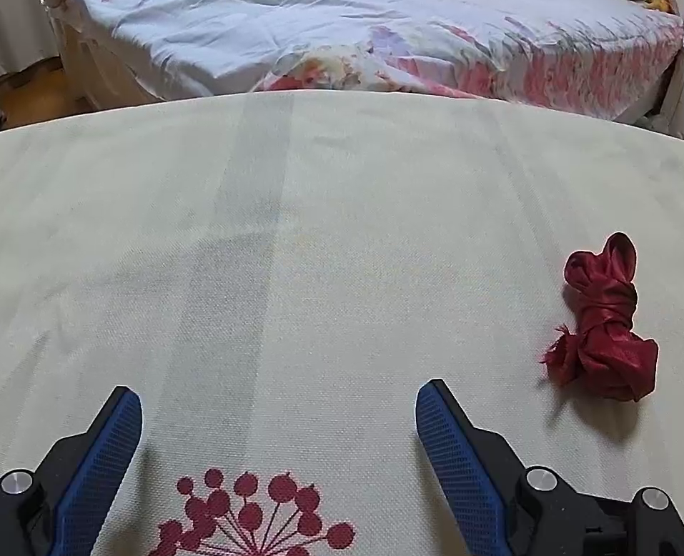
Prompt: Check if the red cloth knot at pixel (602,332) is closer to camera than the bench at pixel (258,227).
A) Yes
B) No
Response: A) Yes

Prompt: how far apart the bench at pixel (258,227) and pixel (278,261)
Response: 0.9 in.

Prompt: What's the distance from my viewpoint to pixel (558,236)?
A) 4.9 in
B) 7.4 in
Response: B) 7.4 in

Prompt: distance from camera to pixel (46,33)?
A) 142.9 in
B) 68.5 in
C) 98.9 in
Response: B) 68.5 in

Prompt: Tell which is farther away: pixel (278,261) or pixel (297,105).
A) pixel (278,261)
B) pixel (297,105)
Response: B) pixel (297,105)

